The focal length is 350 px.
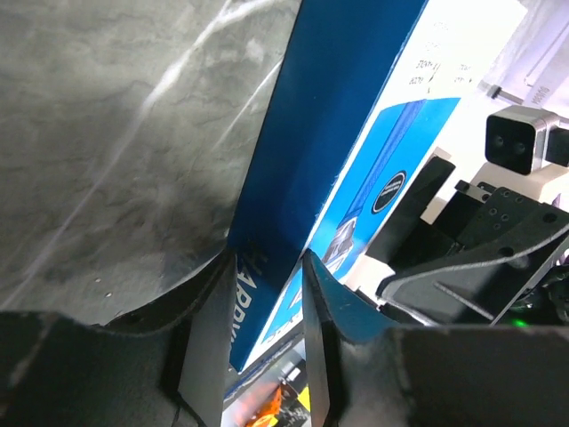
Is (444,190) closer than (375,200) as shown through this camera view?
No

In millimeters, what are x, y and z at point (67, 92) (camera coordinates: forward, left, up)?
(64, 40, 23)

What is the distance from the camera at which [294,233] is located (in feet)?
0.426

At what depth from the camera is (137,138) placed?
0.271 ft

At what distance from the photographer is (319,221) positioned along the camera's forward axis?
0.413 ft

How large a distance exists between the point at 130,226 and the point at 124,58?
0.158 ft

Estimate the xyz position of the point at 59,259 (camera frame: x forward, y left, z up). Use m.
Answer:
(0.086, 0.056, -0.011)

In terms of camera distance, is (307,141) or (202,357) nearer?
(202,357)

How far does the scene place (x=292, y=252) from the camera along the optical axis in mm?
134

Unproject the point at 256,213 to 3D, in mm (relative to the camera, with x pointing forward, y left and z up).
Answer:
(136, 10, 1)

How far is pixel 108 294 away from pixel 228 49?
0.272 feet

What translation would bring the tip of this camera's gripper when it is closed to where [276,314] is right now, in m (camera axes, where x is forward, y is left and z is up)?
(0.010, -0.003, -0.027)

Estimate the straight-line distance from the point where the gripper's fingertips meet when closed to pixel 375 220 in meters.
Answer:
0.076

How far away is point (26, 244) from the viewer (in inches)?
3.01

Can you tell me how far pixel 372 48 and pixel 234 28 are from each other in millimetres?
36

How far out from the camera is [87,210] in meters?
0.084

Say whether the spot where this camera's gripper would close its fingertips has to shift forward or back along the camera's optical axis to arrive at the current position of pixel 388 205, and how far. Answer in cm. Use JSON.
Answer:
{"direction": "forward", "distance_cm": 4.7}

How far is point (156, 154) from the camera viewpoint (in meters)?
0.091

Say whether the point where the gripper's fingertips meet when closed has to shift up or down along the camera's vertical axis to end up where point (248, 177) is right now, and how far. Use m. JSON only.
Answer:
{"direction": "up", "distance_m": 0.032}

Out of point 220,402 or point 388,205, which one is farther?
point 388,205

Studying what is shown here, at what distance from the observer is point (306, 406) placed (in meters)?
0.898

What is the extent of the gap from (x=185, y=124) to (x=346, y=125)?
4.6 centimetres

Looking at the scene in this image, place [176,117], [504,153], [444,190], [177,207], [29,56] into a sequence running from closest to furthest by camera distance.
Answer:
1. [29,56]
2. [176,117]
3. [177,207]
4. [504,153]
5. [444,190]

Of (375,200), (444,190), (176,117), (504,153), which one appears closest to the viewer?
(176,117)

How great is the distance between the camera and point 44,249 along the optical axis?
0.081 meters

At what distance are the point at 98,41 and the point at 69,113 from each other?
0.048ft

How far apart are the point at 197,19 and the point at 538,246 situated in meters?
0.218
